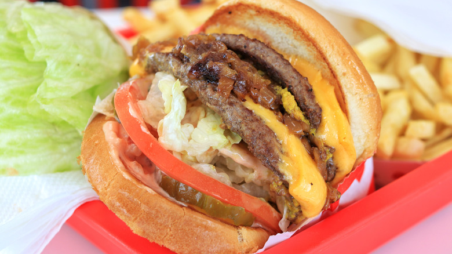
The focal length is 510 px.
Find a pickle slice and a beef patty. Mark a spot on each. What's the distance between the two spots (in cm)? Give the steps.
Pickle slice: pixel (206, 203), depth ≈ 20.8 cm
Beef patty: pixel (239, 81), depth ≈ 21.2 cm
Offset across the image ≈ 5.2 cm
Depth offset = 21.2 − 20.8 = 0.4 cm
Distance = √(offset across the image² + depth offset²) = √(5.2² + 0.4²) = 5.2 cm
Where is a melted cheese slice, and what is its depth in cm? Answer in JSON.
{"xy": [330, 119], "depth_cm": 21.2}
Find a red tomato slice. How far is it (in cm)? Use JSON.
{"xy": [181, 167], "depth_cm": 20.8}
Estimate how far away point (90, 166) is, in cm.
21.5
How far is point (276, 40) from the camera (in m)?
0.233
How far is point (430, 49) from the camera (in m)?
0.313
